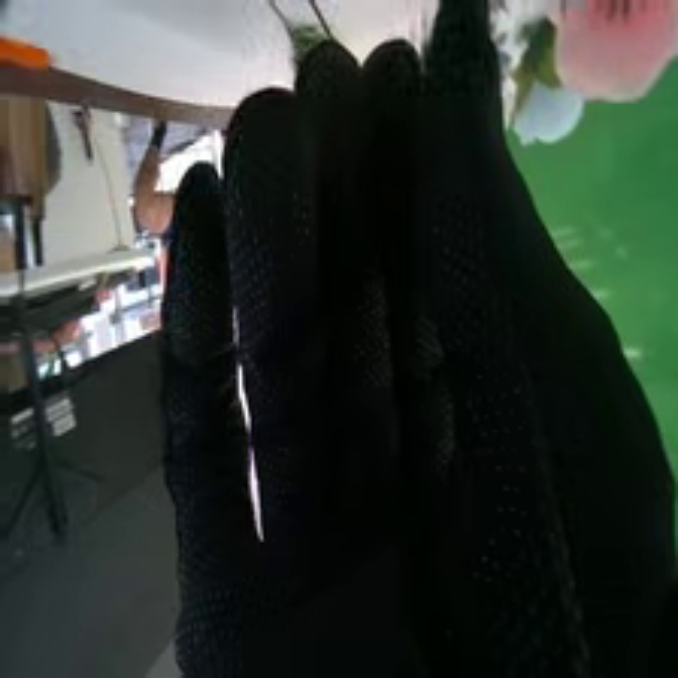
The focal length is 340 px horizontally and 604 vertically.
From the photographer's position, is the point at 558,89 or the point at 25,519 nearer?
the point at 558,89

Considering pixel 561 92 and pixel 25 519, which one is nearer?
pixel 561 92

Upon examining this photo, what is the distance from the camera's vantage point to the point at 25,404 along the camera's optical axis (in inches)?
24.22

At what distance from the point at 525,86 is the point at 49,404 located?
0.798 metres

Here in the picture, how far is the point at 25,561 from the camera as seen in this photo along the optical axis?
596 millimetres

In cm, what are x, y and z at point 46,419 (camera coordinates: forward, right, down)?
(62.1, -54.1, 8.5)

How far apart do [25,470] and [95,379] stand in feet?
0.439

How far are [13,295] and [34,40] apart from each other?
574mm

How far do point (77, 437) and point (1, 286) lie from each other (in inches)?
8.74

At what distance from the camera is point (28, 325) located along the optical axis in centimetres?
57.1

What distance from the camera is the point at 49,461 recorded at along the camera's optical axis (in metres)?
0.617

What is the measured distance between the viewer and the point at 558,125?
0.197 m

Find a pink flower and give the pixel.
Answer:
(612, 46)

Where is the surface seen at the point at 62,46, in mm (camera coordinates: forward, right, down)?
(115, -95, -55)

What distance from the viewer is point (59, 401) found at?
2.108 feet

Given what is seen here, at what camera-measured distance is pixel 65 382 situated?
64.5 cm

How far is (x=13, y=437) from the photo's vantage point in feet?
1.971
